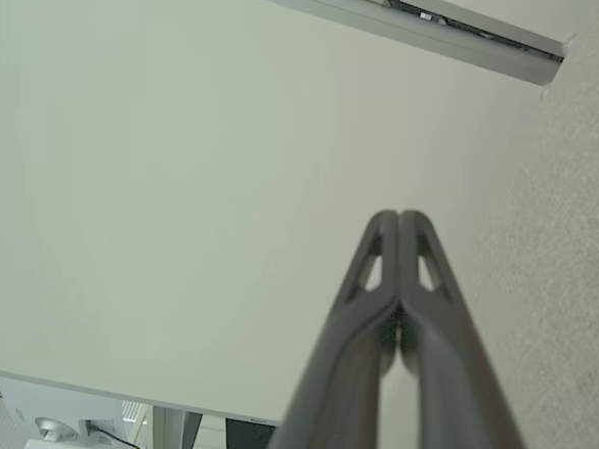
- What distance separates the surface at (310,218) from the camera?
- 0.868 m.
- How far away does the surface at (306,181) sit from the point where this was shot?
- 0.819 m.
- From the camera's point of view, is the surface at (141,265) or the surface at (334,123) farther away?
- The surface at (141,265).
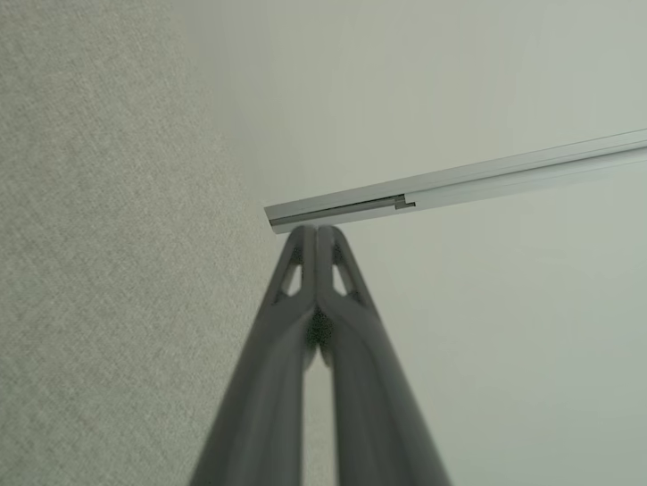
- What distance separates the surface at (266,238) from the camera?
- 0.423 m.
- How far away does the surface at (435,358) sit from the point where this was shot?
- 0.937 m.
- From the camera's point of view, is the surface at (246,229) or the surface at (637,164) farther away?
- The surface at (637,164).
